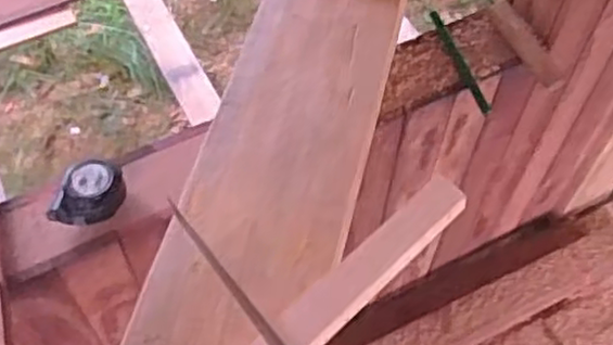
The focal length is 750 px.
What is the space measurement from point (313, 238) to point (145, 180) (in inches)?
8.20

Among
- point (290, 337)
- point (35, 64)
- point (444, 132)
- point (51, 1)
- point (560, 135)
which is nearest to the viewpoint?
point (290, 337)

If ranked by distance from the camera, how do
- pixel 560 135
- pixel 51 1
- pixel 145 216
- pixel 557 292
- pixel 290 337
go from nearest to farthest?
1. pixel 290 337
2. pixel 145 216
3. pixel 560 135
4. pixel 557 292
5. pixel 51 1

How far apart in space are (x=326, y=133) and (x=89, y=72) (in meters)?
2.079

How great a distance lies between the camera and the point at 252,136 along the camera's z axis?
715mm

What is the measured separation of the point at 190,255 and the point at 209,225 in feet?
0.116

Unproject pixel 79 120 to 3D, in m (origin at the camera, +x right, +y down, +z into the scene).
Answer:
(-0.733, -0.169, 2.465)

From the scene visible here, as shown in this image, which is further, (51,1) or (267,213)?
(51,1)

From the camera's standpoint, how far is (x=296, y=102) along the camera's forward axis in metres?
0.735

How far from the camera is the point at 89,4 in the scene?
8.881ft

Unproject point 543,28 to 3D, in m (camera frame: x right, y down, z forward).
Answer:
(0.275, -0.167, 0.855)

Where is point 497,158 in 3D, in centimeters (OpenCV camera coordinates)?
(26.6, -1.9, 104.2)

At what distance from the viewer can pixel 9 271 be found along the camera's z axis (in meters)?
0.720

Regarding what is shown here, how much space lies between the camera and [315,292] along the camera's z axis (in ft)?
1.979

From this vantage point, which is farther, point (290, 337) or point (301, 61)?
point (301, 61)

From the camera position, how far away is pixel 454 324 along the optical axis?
1.254m

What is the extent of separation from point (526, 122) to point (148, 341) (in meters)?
0.602

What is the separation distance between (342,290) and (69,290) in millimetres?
310

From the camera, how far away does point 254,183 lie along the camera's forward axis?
68.9 cm

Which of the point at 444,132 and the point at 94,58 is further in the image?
the point at 94,58

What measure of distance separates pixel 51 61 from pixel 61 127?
11.04 inches

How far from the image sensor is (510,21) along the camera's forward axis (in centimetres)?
85.5

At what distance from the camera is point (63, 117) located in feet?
8.122
